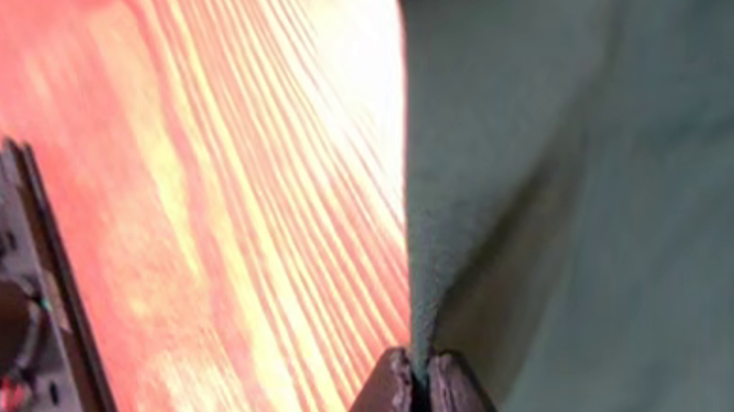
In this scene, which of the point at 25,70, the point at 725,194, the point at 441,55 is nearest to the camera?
the point at 725,194

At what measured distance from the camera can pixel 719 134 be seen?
26.9 cm

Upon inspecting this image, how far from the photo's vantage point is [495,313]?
11.43 inches

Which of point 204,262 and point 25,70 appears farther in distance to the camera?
point 25,70

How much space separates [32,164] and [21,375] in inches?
6.36

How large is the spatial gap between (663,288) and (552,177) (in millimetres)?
71

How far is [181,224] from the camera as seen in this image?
399 millimetres

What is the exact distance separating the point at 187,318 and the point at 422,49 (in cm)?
21.1

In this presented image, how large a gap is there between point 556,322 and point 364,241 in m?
0.110

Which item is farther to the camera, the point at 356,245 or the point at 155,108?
the point at 155,108

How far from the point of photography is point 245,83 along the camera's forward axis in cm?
39.9

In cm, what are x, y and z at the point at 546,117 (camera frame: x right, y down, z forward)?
(9.0, -4.4, 29.4)

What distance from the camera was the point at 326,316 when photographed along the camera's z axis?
1.111 feet

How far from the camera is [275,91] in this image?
0.387m

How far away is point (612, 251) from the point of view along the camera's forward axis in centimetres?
27.8

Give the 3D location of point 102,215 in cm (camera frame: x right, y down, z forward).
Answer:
(-17.7, 0.5, 43.4)

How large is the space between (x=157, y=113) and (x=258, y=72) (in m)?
0.084

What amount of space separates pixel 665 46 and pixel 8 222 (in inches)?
16.72

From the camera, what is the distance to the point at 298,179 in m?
0.365

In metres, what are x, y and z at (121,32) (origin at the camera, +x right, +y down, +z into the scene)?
(-0.182, -0.130, 0.466)

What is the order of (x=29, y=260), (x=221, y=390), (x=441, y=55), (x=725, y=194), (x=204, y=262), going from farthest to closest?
(x=29, y=260), (x=204, y=262), (x=221, y=390), (x=441, y=55), (x=725, y=194)

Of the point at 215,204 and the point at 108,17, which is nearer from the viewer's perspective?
the point at 215,204

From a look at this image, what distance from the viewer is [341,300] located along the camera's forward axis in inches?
13.25
